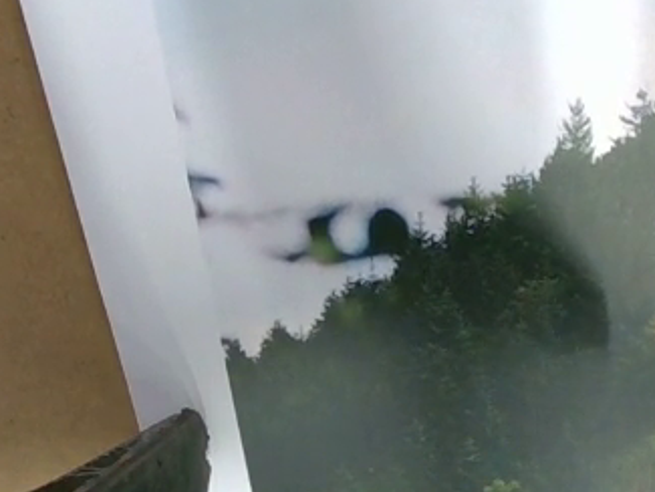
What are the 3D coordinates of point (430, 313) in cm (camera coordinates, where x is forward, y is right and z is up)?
(15.0, 1.8, -1.2)

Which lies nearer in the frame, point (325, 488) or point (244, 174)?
point (244, 174)

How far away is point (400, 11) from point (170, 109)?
1.42 inches

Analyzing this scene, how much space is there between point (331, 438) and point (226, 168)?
0.054 meters

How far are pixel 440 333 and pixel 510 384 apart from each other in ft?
0.060

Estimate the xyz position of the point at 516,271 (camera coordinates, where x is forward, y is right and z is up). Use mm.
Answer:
(149, 33, -4)

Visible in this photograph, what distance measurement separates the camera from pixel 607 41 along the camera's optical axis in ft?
0.439

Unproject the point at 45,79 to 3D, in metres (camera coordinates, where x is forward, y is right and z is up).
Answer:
(0.129, -0.038, 0.022)

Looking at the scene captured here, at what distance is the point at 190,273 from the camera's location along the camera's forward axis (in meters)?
0.143

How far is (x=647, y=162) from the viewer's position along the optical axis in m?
0.143

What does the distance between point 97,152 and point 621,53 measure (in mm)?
81

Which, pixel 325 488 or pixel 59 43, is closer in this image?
pixel 59 43

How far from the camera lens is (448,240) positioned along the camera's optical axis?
0.145 m

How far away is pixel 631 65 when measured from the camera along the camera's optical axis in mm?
136

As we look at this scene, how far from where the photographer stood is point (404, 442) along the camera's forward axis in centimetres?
16.1

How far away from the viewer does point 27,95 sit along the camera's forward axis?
0.131 metres

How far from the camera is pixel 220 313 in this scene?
146 mm

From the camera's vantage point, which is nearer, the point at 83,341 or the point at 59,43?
the point at 59,43

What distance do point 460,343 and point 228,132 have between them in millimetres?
54

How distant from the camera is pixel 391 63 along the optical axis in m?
0.132
